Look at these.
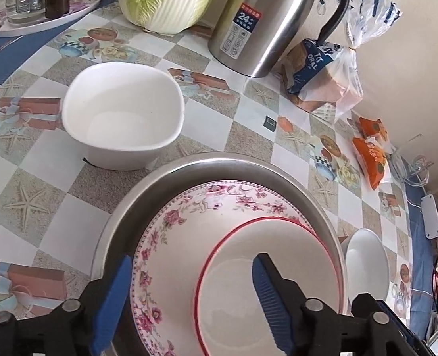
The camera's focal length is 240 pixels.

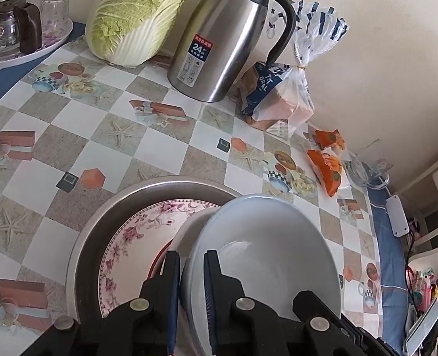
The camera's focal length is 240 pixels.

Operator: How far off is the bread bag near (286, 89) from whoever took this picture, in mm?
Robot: about 395 millimetres
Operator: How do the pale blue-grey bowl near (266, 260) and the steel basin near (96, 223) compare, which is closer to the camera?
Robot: the pale blue-grey bowl
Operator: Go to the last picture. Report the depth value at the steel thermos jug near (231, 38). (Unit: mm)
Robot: about 353 millimetres
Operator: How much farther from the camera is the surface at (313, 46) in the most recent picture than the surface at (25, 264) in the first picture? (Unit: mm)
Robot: 200 millimetres
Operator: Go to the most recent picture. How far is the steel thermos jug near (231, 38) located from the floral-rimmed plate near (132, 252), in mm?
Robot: about 347 millimetres
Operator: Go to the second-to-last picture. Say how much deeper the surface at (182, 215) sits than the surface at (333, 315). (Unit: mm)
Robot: about 124 millimetres
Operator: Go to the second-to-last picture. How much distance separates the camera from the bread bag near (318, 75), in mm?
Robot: about 346 millimetres
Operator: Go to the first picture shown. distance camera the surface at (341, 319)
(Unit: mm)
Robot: about 70 millimetres
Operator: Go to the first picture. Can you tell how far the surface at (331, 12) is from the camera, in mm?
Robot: about 300 millimetres
